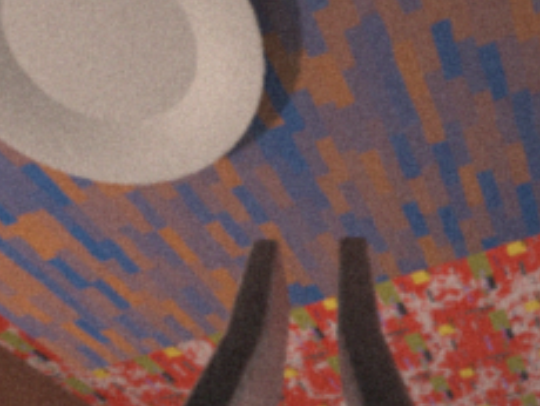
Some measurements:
Q: i need the depth for the plate at (83,22)
A: It's about 40.1 cm away.
Q: Estimate the distance between the camera and the spot at (177,102).
A: It's about 43.5 cm away.
Q: Compare the depth of the spot at (15,259) and the spot at (83,395); which is closer to the camera?
A: Should be the spot at (15,259).
Q: Camera-to-spot at (414,367) range?
A: That's 189.0 cm.
